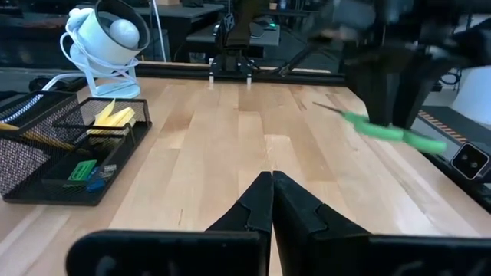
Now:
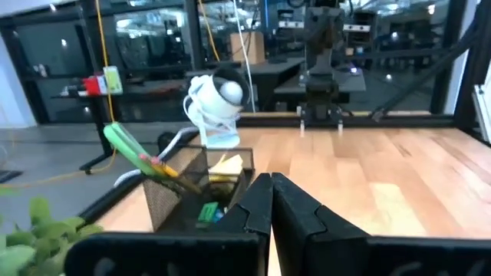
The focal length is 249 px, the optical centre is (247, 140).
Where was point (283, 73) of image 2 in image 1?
[197, 19]
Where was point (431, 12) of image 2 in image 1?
out of view
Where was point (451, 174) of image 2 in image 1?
[334, 126]
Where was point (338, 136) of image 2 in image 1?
[246, 90]
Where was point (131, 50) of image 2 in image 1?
out of view
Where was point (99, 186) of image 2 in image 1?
out of view
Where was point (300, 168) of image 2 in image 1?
[202, 121]
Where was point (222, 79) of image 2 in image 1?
[113, 16]
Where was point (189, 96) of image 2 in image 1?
[68, 34]
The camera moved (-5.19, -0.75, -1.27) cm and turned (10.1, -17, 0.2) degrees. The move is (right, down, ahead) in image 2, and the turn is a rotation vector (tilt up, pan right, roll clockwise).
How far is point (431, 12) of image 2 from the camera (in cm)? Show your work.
Match in image 1: out of view, so can't triangulate
Estimated depth ≈ 268.9 cm
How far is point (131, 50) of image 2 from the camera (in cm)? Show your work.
Match in image 1: out of view, so can't triangulate
Estimated depth ≈ 331.4 cm
